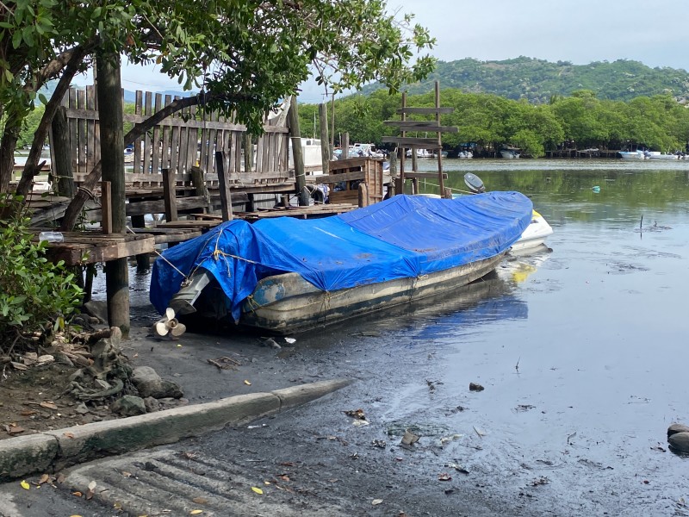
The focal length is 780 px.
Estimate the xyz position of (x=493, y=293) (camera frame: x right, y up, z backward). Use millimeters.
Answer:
(3115, -727, -16328)

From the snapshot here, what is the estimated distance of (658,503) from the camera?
6297 millimetres

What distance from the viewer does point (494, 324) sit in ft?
43.7

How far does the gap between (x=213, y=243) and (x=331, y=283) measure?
1897 millimetres

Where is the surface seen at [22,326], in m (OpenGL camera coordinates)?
(-2.96, -0.62, -7.22)

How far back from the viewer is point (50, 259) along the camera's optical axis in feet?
26.9

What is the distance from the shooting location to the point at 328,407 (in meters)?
8.07

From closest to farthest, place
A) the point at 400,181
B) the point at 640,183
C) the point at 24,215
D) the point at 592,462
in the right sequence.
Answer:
the point at 592,462 < the point at 24,215 < the point at 400,181 < the point at 640,183

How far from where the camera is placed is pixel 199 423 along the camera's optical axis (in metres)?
6.74

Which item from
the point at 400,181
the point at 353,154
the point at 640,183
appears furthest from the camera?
the point at 353,154

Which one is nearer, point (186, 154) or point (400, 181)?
point (186, 154)

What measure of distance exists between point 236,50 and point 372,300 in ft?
15.3

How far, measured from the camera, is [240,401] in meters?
7.23

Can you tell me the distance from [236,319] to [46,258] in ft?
10.5

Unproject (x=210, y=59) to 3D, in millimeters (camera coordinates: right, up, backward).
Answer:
(-1614, 2402, -9438)

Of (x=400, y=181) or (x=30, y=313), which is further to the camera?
(x=400, y=181)

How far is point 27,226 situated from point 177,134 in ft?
21.7

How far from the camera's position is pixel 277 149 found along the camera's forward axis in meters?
17.5

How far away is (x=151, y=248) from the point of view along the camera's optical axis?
9180 mm

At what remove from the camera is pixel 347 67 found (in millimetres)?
11125

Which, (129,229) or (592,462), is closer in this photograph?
(592,462)

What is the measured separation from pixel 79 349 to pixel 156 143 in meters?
6.51

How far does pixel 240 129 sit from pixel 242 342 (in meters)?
6.45
